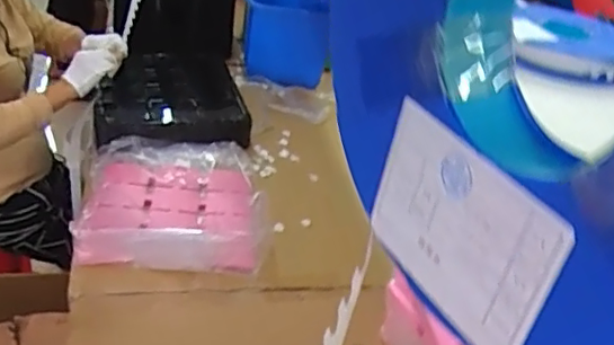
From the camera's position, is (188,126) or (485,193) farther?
(188,126)

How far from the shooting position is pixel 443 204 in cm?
23.8

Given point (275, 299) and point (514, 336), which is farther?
point (275, 299)

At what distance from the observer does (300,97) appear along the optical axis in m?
1.707

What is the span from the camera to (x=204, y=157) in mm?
1396

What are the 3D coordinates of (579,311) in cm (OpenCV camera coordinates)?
(7.8, 4.0, 19.6)

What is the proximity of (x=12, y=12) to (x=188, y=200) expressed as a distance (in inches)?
22.07

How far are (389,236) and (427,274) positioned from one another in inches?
0.93

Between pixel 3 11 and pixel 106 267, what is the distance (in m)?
0.638

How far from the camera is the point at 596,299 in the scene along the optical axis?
0.191 meters

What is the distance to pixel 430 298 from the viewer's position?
0.249 metres

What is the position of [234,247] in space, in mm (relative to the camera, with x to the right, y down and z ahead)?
(-118, 122, 1094)

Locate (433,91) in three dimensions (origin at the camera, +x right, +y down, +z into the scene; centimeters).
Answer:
(4.4, -2.8, 23.3)

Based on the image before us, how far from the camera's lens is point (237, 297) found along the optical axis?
43.56 inches

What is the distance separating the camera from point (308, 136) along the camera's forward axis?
159.2 centimetres

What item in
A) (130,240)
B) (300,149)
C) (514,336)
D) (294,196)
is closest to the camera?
(514,336)

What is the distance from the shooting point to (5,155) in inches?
56.25

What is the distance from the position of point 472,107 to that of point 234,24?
83.45 inches

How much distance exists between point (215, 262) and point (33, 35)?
0.733 m

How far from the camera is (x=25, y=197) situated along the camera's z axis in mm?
1459

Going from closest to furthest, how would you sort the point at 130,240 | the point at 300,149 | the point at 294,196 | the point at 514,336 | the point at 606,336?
the point at 606,336
the point at 514,336
the point at 130,240
the point at 294,196
the point at 300,149

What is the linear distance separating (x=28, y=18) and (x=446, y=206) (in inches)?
55.13

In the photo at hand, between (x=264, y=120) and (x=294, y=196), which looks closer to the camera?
(x=294, y=196)
